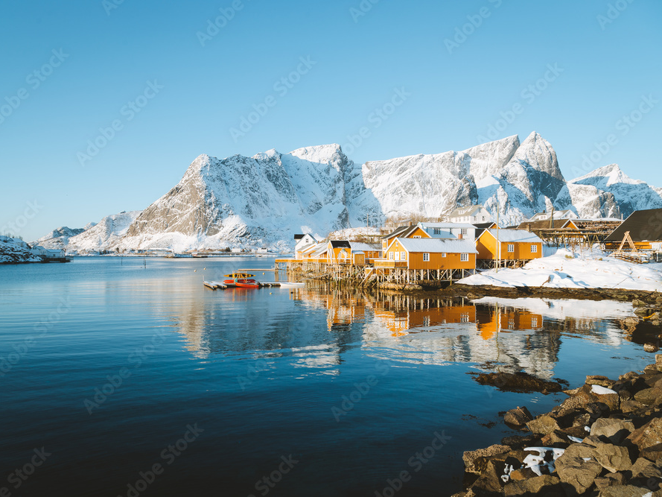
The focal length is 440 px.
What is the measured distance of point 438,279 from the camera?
182 ft

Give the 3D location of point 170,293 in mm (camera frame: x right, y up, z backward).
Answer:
(-20498, -5848, -55047)

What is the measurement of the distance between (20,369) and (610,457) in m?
21.6

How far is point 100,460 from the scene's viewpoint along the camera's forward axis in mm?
10695

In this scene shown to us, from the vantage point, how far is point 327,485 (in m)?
9.98

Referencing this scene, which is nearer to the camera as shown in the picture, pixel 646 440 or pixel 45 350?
pixel 646 440

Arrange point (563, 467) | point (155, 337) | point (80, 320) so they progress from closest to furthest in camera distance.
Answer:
point (563, 467)
point (155, 337)
point (80, 320)

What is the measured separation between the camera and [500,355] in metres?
22.0

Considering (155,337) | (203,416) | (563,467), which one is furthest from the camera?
(155,337)

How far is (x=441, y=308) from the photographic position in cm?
4026

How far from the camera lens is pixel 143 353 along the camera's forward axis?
21.8m

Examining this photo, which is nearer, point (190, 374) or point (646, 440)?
point (646, 440)

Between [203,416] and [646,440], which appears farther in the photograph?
[203,416]

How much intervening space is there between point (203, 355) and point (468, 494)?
51.7ft

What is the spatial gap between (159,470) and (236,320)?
2372 cm

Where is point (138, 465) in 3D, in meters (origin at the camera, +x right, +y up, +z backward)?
(-4.72, -5.33, -10.54)

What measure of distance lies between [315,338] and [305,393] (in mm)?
10429

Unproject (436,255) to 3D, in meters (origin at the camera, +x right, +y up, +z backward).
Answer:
(13.40, -0.99, -56.01)

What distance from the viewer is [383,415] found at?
14065 mm

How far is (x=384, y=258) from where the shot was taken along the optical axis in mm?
61462

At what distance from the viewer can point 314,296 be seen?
5224 cm

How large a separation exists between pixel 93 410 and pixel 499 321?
27.3 m

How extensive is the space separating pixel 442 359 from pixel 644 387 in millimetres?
7854
